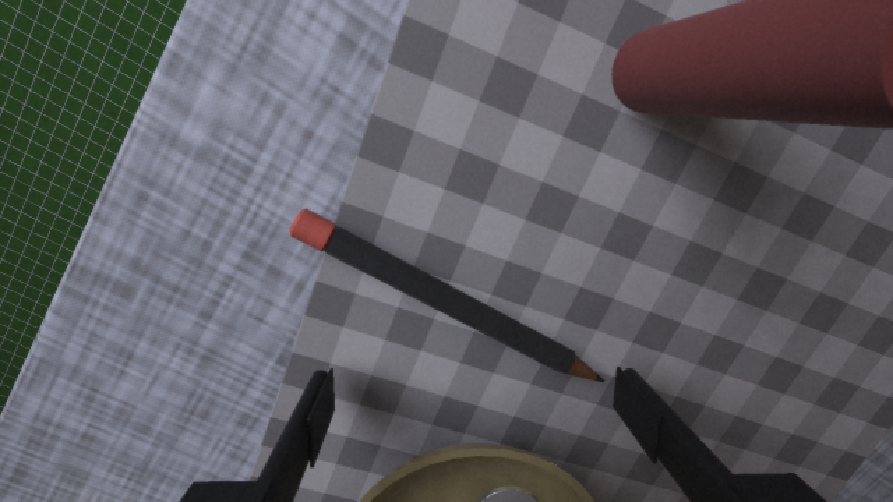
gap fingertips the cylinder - 11.1 cm.
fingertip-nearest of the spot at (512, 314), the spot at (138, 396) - The spot at (512, 314).
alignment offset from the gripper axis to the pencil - Left 1.2 cm and up 3.1 cm.
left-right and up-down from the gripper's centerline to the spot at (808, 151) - Right 10.3 cm and up 7.3 cm.
